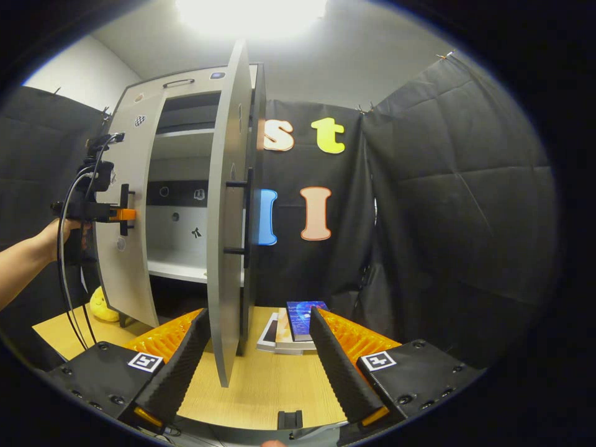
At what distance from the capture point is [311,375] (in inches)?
16.22

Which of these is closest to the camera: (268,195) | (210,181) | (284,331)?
(210,181)

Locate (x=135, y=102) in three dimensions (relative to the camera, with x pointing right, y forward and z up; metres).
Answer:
(-0.457, 0.329, 0.434)

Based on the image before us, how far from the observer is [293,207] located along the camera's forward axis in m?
0.922

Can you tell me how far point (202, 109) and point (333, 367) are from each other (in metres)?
0.719

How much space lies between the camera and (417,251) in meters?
0.672

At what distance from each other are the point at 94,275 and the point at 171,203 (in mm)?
783

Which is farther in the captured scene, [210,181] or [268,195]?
[268,195]

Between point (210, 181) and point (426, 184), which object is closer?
point (210, 181)

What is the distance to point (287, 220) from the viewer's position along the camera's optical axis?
92.2cm

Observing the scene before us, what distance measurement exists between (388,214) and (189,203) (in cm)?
81.3

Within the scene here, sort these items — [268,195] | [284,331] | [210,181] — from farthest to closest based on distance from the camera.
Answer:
1. [268,195]
2. [284,331]
3. [210,181]

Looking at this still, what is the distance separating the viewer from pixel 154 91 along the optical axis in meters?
0.342

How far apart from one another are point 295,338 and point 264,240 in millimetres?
506

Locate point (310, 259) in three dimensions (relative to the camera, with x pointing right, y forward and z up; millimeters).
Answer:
(62, 952, -195)

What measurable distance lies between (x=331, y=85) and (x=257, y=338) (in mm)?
1498

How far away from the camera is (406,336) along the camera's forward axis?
2.042ft

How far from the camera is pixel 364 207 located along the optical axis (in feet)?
3.022

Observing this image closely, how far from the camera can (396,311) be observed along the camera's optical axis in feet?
2.383

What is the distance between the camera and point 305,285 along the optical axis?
96.1 centimetres

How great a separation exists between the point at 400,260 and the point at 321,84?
1166mm

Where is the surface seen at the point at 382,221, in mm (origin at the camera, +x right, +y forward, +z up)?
(393, 865, 13)
